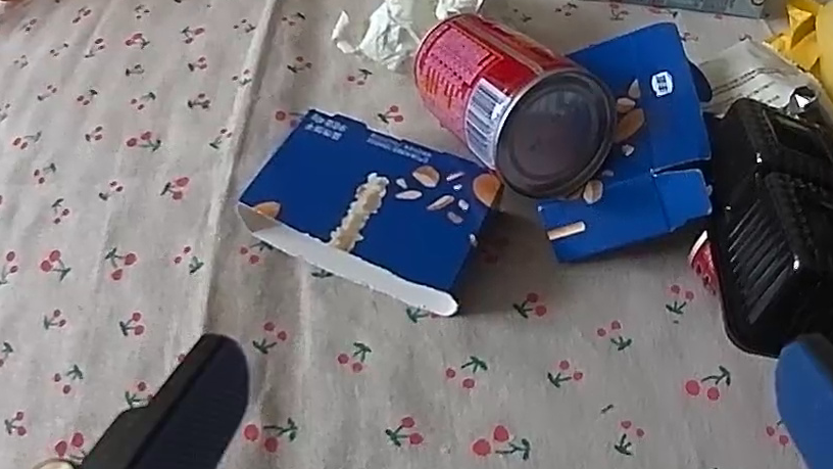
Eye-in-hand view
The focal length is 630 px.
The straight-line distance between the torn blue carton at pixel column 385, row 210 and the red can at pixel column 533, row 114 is 0.066 metres.
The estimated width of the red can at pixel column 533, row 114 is 0.047 metres.
